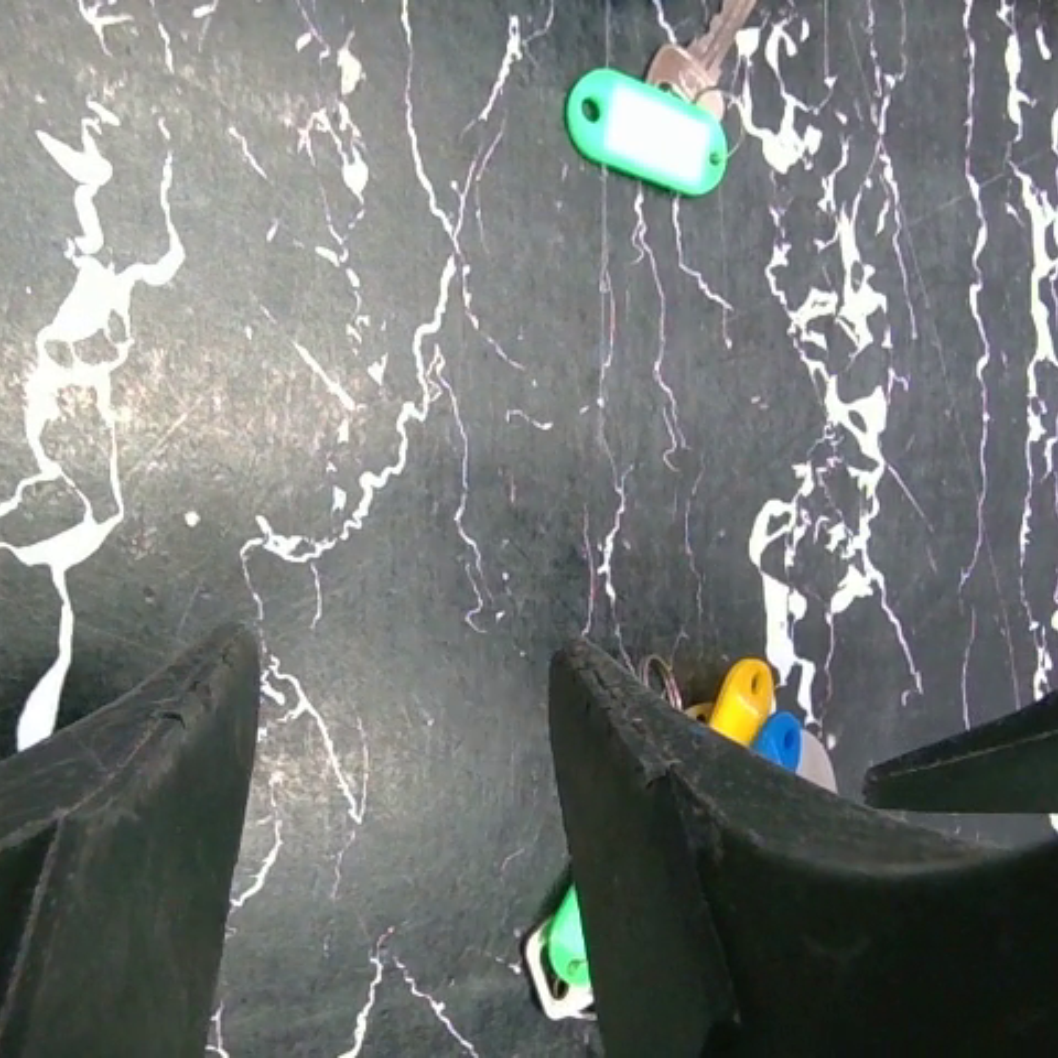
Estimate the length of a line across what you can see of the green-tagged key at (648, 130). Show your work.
True size ≈ 2.4 cm
Edge pixels: (629, 176), (665, 90)
Size in pixels = √((665 - 629)² + (176 - 90)²) = 93 px
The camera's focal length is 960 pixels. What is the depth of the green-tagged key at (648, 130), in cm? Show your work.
Depth = focal length · true size / size in pixels = 960 · 2.4 / 93 = 24.8 cm
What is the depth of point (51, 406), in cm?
17.6
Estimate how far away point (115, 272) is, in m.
0.181
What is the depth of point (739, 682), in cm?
24.5
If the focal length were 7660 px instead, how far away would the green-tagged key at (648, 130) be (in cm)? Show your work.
Depth = focal length · true size / size in pixels = 7660 · 2.4 / 93 = 197.7 cm
